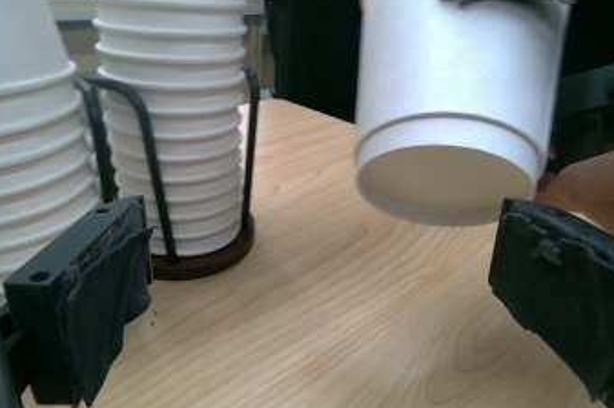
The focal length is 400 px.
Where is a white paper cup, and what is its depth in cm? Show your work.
Pixel: (458, 70)
Edges: (357, 103), (550, 114)
Size in pixels = √((550 − 357)² + (114 − 103)²) = 193 px
Real size ≈ 6.1 cm
Depth = focal length × real size ÷ size in pixels = 400 × 6.1 ÷ 193 = 12.6 cm
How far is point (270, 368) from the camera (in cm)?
21.3
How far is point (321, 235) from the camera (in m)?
0.32
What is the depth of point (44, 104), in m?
0.17
